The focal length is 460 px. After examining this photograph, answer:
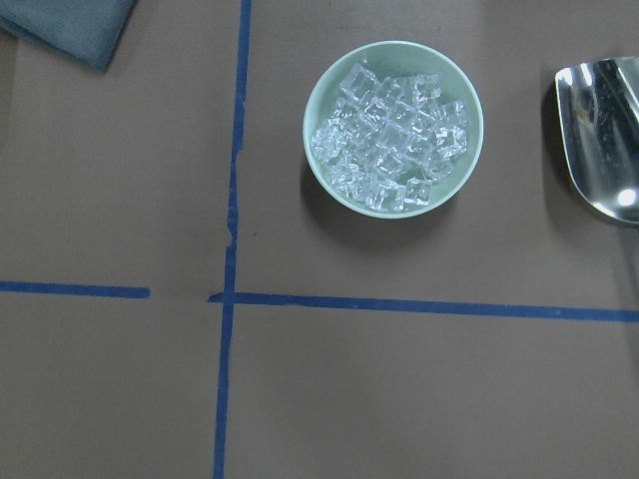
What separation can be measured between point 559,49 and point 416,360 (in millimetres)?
296

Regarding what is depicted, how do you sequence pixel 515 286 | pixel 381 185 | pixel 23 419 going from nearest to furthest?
pixel 381 185, pixel 515 286, pixel 23 419

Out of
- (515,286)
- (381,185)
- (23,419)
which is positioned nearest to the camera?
(381,185)

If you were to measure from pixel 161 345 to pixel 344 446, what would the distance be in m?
0.184

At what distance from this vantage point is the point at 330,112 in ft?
1.225

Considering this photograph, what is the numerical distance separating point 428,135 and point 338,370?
212 mm

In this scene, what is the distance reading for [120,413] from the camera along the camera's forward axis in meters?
0.412

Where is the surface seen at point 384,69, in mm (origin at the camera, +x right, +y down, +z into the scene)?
(51, -135, 370)

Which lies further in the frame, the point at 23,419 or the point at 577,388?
the point at 23,419

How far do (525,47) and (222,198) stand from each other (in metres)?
0.296

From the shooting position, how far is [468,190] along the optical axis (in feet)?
1.307

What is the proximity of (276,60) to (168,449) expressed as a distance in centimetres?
36.0

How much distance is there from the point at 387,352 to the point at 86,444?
282 mm

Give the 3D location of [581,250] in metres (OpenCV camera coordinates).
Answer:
(0.220, 0.011, 0.390)

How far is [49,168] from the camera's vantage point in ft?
1.398

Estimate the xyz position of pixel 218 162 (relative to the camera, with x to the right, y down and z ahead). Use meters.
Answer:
(-0.092, -0.068, 0.415)

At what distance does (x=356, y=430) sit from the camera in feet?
1.302

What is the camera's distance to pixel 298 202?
0.408 metres

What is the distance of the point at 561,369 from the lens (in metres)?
0.387

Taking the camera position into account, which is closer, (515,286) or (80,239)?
(515,286)

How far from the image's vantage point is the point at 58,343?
1.373ft

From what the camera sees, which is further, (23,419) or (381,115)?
(23,419)

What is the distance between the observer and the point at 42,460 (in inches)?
16.34
